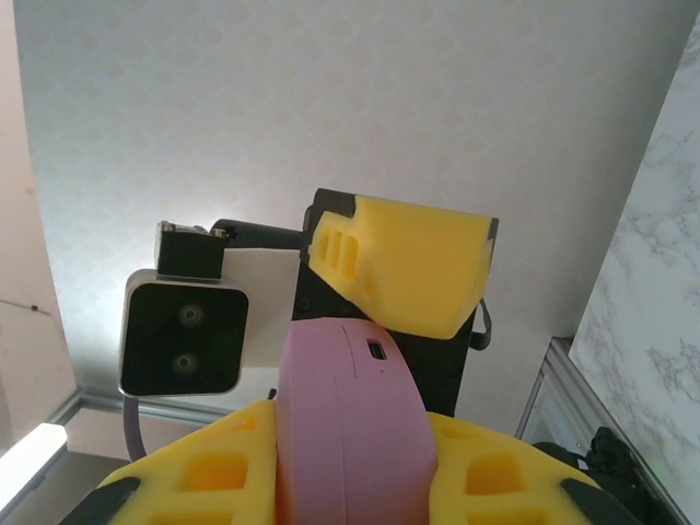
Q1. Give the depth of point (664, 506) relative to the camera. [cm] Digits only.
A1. 45.5

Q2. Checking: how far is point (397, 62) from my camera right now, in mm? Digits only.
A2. 630

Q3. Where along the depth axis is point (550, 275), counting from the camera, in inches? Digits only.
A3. 29.0

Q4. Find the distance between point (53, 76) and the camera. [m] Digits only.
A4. 0.654

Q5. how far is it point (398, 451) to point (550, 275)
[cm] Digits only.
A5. 74.9

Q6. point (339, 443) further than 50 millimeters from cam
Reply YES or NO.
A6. YES.

